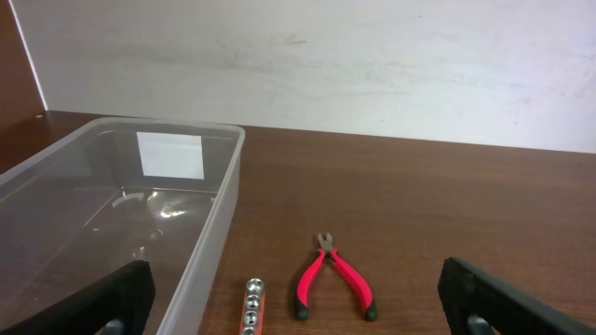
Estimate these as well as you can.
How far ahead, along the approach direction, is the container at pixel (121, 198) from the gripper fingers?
About 26.3 cm.

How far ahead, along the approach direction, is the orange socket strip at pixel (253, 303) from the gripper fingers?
About 10.9 cm.

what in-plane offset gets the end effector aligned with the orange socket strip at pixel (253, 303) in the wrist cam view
Correction is 3.8 cm left and 14.5 cm down.

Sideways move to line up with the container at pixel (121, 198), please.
Roughly 23.1 cm left for the container at pixel (121, 198).

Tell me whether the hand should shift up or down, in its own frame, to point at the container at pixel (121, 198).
To aim directly at the container at pixel (121, 198), the end effector must shift, in its own frame, down.

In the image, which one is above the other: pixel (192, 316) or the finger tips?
The finger tips appear above pixel (192, 316) in the image.

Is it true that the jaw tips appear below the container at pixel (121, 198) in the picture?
Yes.

